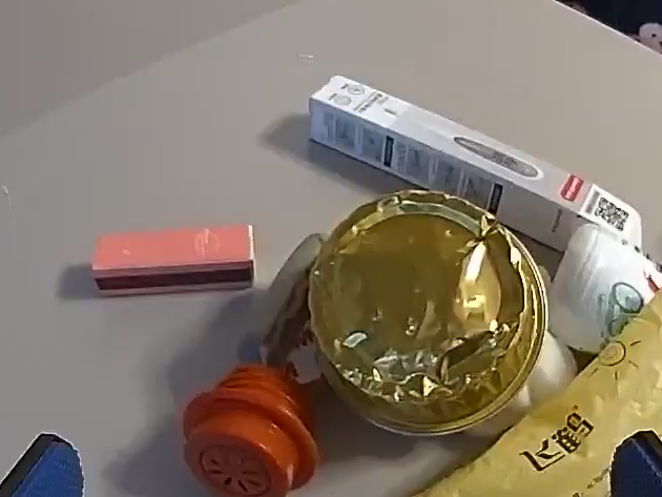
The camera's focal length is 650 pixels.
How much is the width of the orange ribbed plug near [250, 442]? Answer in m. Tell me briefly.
The orange ribbed plug near [250, 442] is approximately 0.04m in width.
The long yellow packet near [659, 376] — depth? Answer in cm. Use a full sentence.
The z-distance from the camera to the long yellow packet near [659, 376] is 19cm.
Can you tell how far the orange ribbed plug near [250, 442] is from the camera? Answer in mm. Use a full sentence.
Relative to the camera, the orange ribbed plug near [250, 442] sits at a depth of 179mm.
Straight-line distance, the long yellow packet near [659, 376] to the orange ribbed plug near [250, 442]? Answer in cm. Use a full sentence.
As the crow flies, the long yellow packet near [659, 376] to the orange ribbed plug near [250, 442] is 13cm.
